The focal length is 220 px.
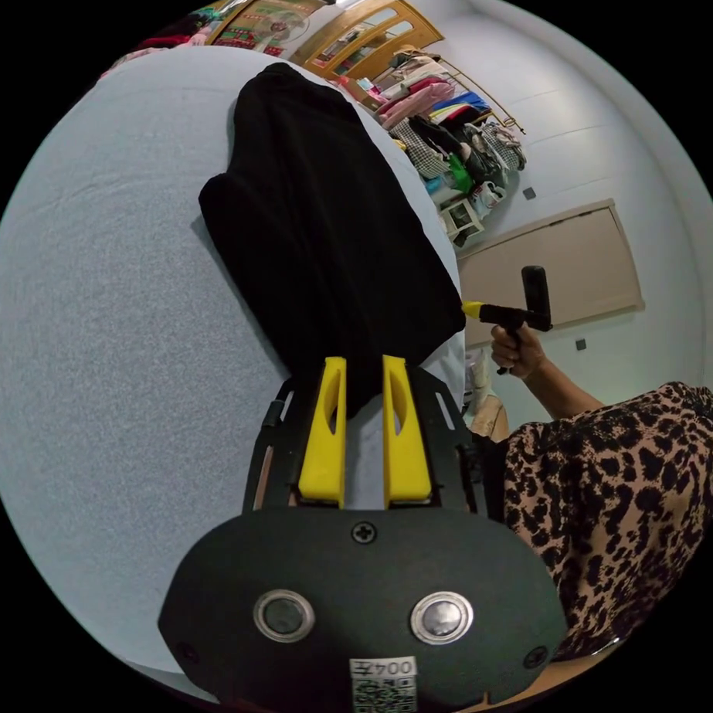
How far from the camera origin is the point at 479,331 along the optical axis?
2.076m

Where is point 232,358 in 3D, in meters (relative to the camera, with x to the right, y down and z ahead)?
(-0.091, 0.001, 0.146)

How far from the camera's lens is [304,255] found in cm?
16.7

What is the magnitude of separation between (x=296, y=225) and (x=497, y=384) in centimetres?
224.9

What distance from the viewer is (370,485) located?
8.03 inches

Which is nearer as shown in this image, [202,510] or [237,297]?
[202,510]

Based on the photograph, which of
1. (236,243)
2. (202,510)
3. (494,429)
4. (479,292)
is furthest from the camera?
(479,292)

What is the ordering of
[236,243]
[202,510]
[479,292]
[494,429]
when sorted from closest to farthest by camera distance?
[202,510], [236,243], [494,429], [479,292]

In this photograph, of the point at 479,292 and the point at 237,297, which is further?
the point at 479,292

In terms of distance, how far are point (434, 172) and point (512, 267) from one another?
44.48 inches

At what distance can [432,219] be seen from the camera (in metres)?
0.525

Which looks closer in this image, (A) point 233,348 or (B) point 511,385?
(A) point 233,348

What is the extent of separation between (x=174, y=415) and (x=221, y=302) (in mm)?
87

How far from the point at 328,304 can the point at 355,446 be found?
0.135m

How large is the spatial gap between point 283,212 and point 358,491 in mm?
269

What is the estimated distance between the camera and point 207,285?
0.138 meters

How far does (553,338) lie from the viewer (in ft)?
5.260

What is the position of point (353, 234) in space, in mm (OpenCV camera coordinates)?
(-4, -140, 229)

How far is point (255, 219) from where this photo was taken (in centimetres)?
14.3

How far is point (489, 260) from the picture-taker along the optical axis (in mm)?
1787

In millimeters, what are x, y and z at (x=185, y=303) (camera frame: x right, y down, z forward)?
(-122, -38, 125)

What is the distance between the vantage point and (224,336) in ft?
0.473

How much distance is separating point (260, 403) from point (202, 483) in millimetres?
73
